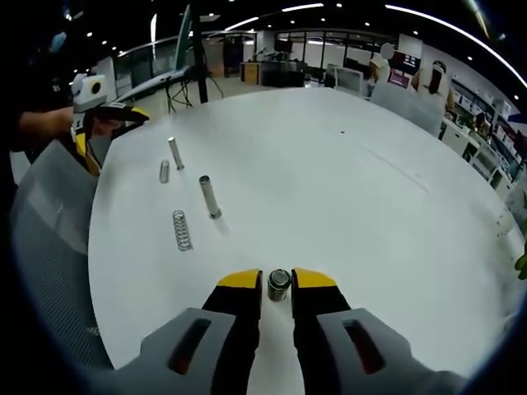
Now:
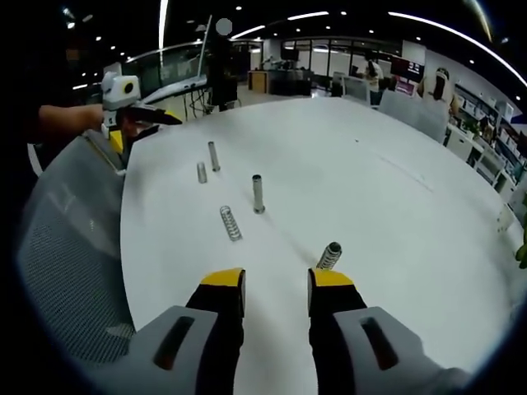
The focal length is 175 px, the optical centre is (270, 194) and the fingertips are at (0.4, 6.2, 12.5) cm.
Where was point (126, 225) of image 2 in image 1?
[95, 230]
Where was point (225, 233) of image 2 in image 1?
[175, 241]
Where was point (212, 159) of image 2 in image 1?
[174, 157]
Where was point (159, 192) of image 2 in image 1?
[126, 192]
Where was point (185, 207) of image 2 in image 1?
[144, 210]
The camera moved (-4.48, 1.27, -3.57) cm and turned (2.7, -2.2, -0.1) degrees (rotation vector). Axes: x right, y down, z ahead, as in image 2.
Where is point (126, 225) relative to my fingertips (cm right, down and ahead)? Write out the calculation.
In image 1: (95, 230)
Lens distortion: too large to triangulate
Estimated depth: about 21.5 cm
Right of the camera: about -24.1 cm
Down from the camera: about 5.3 cm
Offset = (right, down, depth) - fingertips = (-24.1, 5.3, 21.5) - (0.4, 6.2, 12.5) = (-24.5, -0.9, 9.0) cm
Between the fingers? no
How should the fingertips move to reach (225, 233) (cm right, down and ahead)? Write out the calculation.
In image 1: (175, 241)
Lens distortion: too large to triangulate
Estimated depth: about 21.8 cm
Right of the camera: about -5.8 cm
Down from the camera: about 5.1 cm
Offset = (right, down, depth) - fingertips = (-5.8, 5.1, 21.8) - (0.4, 6.2, 12.5) = (-6.2, -1.1, 9.3) cm
Between the fingers? no
